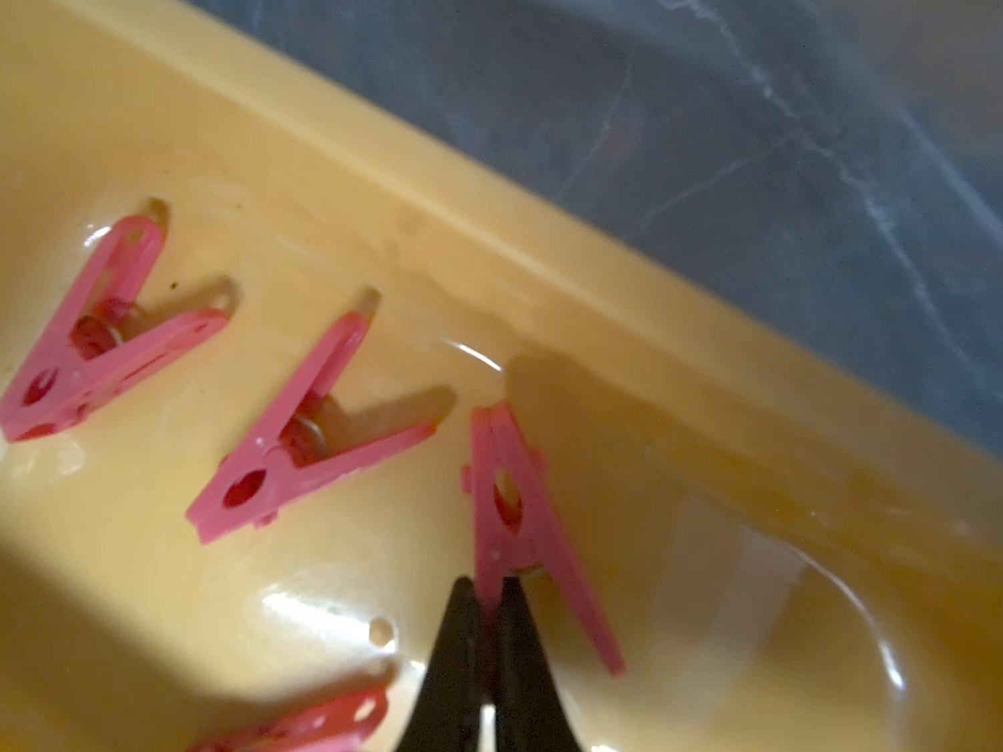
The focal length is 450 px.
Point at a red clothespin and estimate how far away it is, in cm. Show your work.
Position in the image: (522, 541)
Edge pixels: (475, 570), (564, 535)
Size in pixels = √((564 − 475)² + (570 − 535)²) = 96 px
Physical size ≈ 2.1 cm
Depth = focal length × physical size ÷ size in pixels = 450 × 2.1 ÷ 96 = 9.8 cm
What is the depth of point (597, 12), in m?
0.104
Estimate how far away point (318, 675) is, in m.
0.107
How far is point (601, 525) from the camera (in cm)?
10.1
